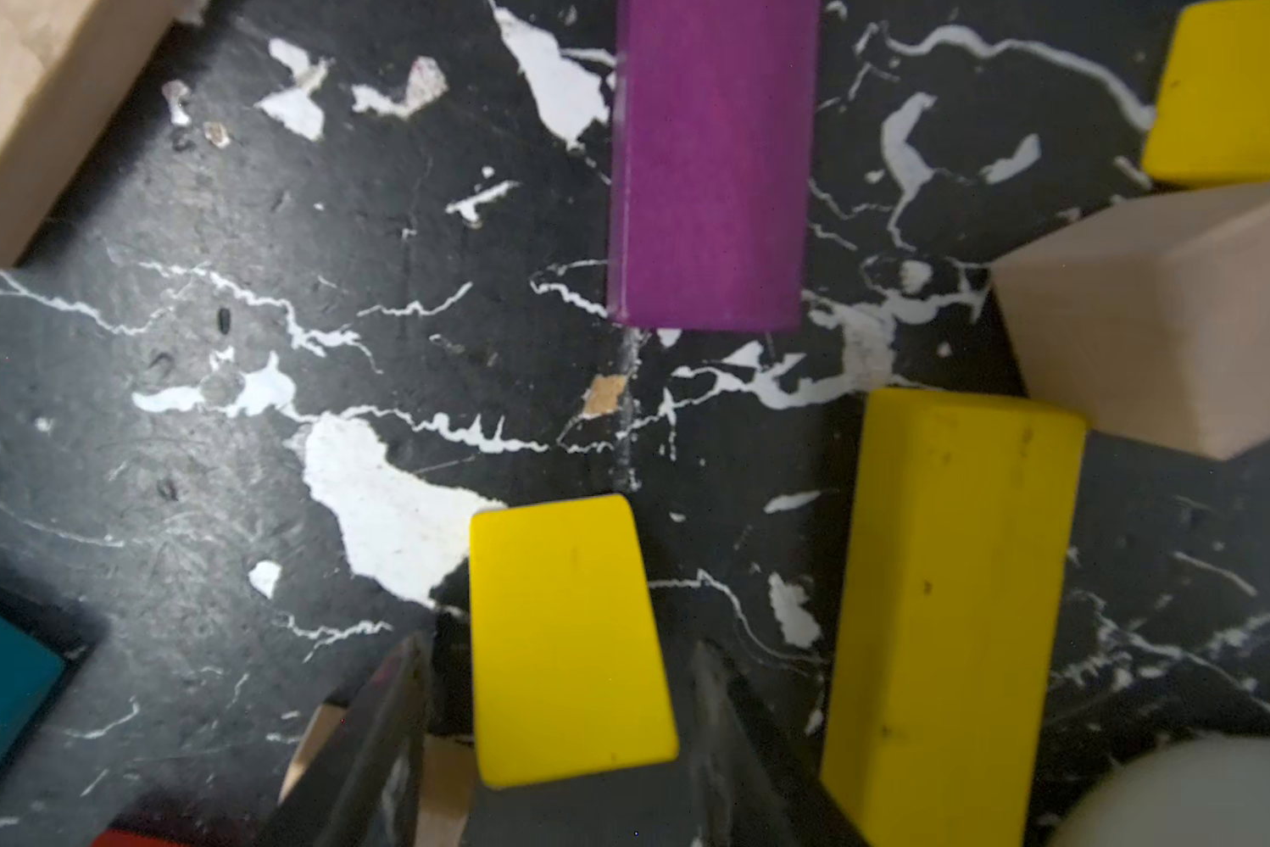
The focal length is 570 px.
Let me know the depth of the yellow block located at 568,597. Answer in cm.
8.7 centimetres.
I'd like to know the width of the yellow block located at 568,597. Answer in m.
Probably around 0.027 metres.
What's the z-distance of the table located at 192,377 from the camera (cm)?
It's about 9.5 centimetres away.
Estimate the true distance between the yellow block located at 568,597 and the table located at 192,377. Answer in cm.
~7.0 centimetres
